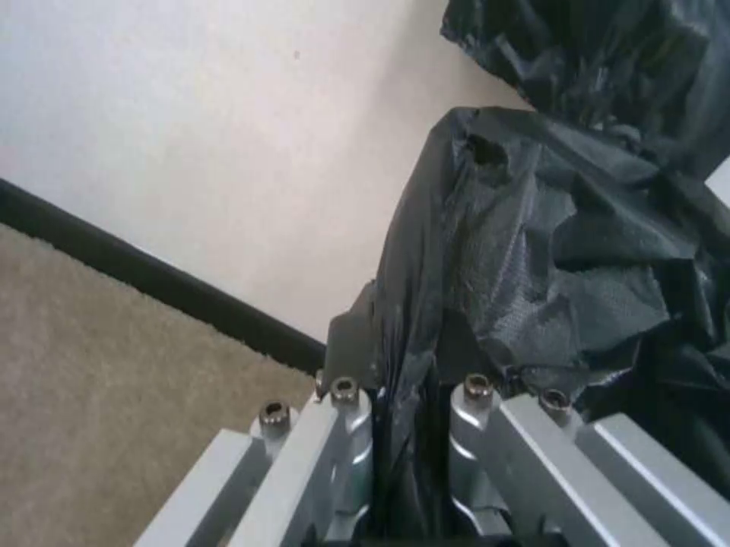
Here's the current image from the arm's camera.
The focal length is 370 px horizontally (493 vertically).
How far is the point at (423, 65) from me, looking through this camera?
35.6 cm.
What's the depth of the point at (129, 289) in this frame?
51.6 cm.
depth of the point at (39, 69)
39.4 cm.
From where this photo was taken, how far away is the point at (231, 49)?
36.7 cm.
